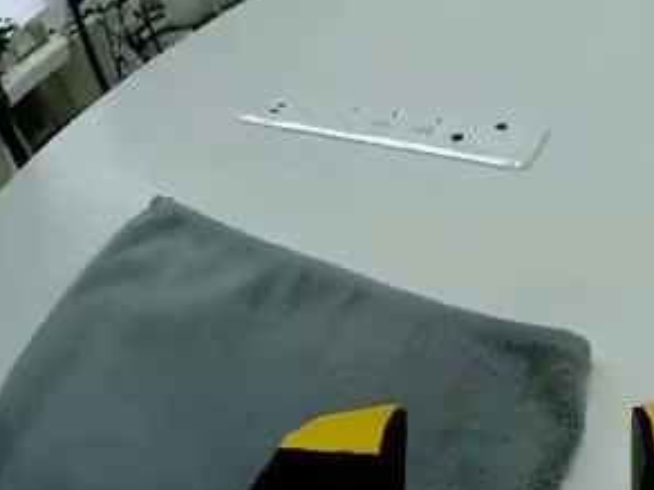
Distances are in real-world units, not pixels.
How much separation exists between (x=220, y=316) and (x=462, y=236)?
0.156 metres

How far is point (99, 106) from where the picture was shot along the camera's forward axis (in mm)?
732

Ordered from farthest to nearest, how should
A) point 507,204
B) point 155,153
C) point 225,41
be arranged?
1. point 225,41
2. point 155,153
3. point 507,204

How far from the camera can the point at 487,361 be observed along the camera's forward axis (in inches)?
8.06

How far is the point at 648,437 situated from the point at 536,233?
7.35 inches

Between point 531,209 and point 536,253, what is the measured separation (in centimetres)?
3.6

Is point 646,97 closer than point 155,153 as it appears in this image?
Yes

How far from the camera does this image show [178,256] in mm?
347

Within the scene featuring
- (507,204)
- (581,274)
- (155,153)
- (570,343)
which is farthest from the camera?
(155,153)

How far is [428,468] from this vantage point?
7.19 inches

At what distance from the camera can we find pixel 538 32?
42.0 cm

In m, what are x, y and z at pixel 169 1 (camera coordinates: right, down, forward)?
(-1.362, -1.740, 3.173)

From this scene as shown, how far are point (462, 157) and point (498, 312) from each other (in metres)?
0.132

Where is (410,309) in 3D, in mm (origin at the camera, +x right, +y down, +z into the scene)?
(42, 33, 241)

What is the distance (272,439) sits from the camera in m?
0.220

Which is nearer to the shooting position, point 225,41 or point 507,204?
point 507,204

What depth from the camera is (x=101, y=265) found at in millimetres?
379

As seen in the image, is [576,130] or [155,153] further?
[155,153]

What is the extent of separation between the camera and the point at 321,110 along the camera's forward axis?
42.6cm

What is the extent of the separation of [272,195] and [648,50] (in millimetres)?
365

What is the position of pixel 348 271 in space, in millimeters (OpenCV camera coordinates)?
(12, 15, 275)

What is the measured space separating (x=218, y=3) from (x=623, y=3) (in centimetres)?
293.9

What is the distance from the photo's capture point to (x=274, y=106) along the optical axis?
1.531 feet
